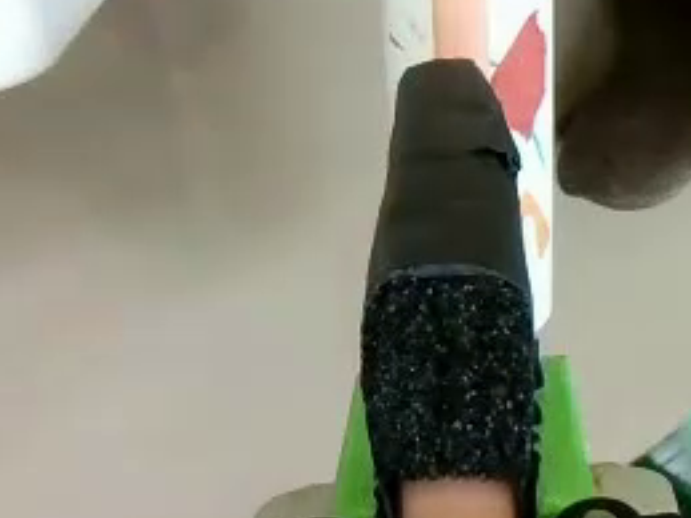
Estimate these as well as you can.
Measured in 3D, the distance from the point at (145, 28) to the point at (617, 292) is 29.5cm.
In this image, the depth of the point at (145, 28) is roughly 30.5cm.
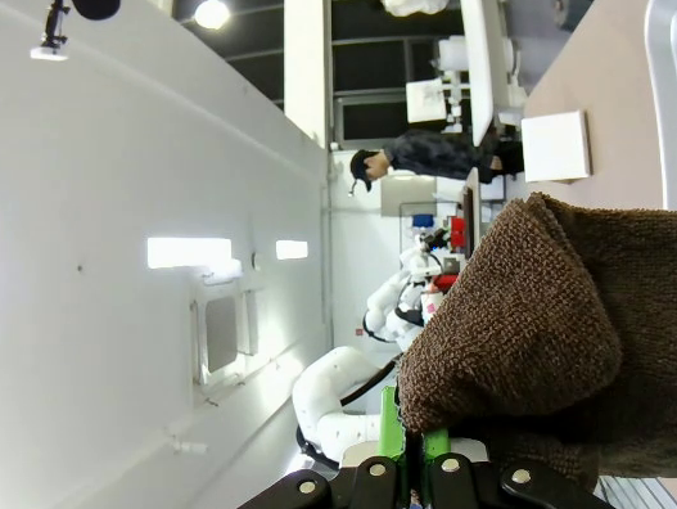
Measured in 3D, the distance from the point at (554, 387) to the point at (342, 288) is 622.3cm.
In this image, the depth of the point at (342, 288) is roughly 631.5cm.
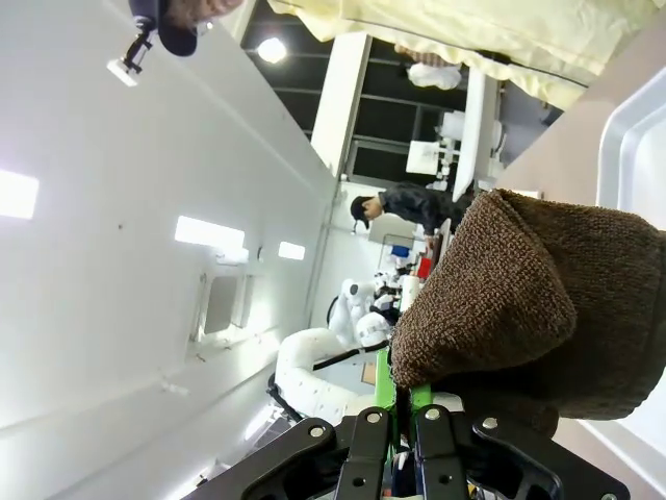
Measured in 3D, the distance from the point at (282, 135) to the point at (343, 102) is 293.1cm.
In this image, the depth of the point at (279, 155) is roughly 406.4cm.
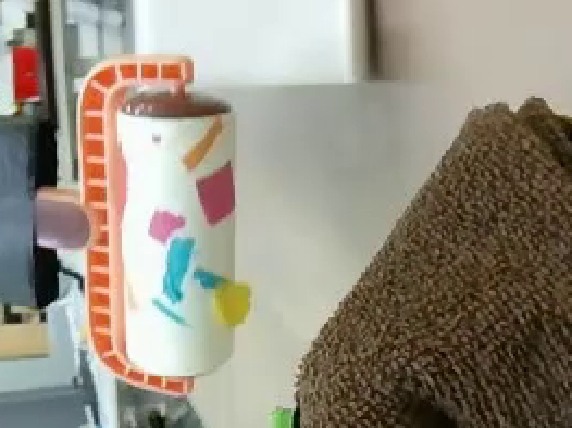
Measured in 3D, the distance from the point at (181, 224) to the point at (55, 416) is 557.1cm.
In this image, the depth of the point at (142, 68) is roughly 27.8cm.
